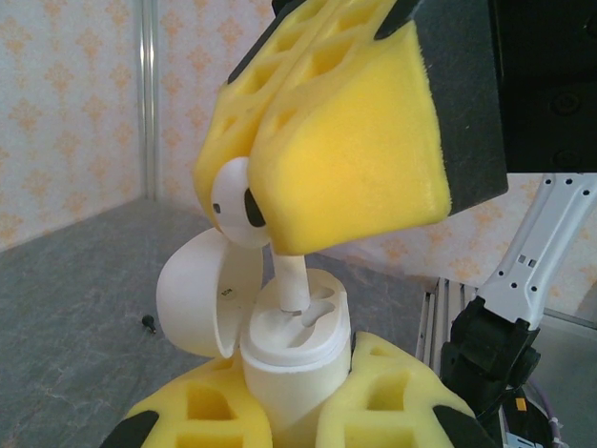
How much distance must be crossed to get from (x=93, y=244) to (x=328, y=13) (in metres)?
0.744

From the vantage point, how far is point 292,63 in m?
0.074

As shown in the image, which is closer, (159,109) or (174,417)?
(174,417)

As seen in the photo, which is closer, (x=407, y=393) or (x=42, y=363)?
(x=407, y=393)

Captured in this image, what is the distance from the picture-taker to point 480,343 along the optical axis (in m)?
0.422

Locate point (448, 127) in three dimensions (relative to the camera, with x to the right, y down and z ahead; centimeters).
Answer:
(2.7, -1.7, 6.7)

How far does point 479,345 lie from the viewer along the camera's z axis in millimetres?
422

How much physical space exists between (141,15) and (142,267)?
21.34 inches

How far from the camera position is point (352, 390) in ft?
0.219

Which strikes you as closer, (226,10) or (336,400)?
(336,400)

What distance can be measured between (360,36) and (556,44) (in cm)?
5.9

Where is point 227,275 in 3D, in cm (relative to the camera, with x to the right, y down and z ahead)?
(-1.7, 1.2, 8.8)

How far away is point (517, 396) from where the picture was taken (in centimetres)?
49.6

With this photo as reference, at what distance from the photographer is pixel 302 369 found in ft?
0.204

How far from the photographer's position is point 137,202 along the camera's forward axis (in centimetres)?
90.6

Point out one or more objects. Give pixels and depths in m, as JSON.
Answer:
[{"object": "white earbud", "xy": [237, 199], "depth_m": 0.061}, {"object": "white charging case", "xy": [294, 361], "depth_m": 0.063}]

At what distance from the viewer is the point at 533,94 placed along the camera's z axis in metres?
0.096

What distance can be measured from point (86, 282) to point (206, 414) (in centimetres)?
62.4
